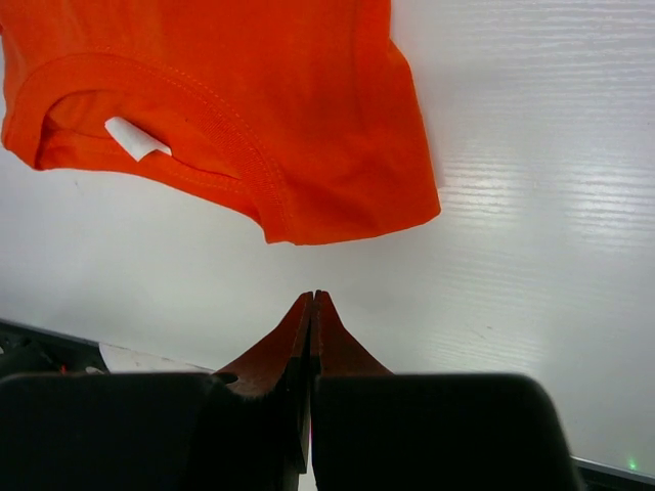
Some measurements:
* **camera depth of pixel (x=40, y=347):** 46 centimetres
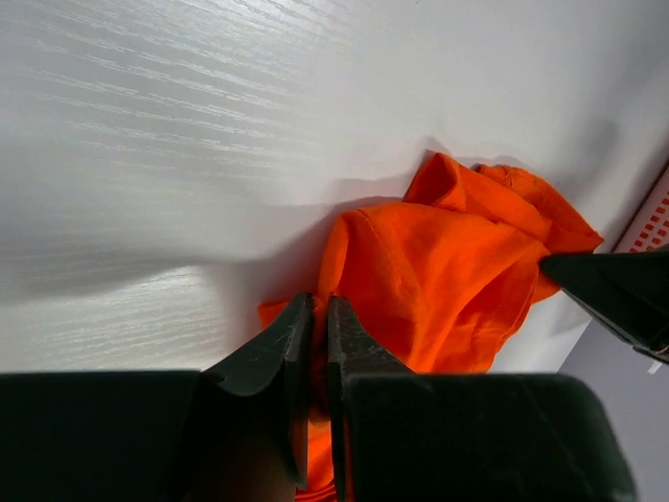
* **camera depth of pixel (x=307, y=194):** 15 centimetres
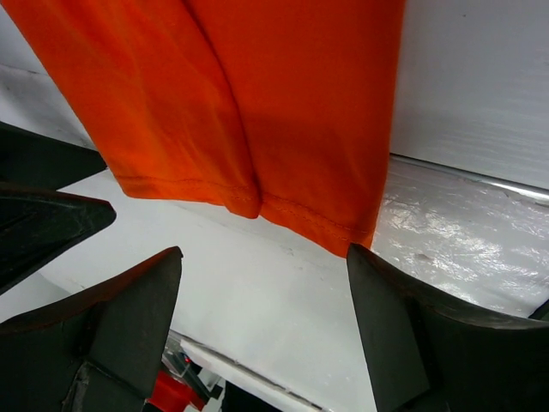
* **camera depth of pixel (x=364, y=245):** 15 centimetres
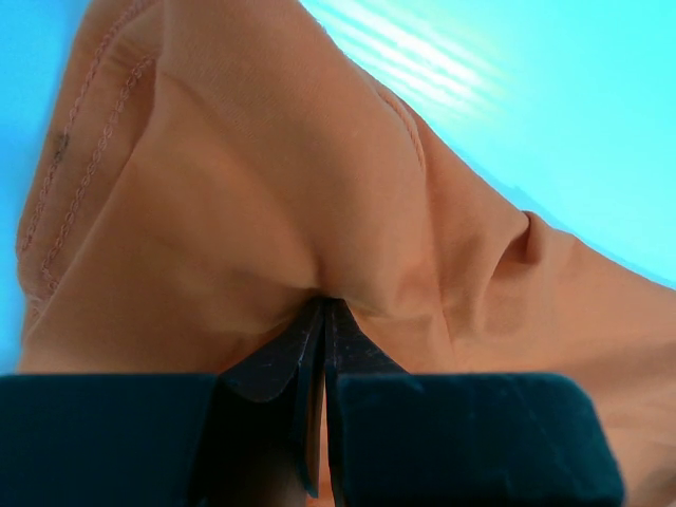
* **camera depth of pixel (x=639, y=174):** 17 centimetres
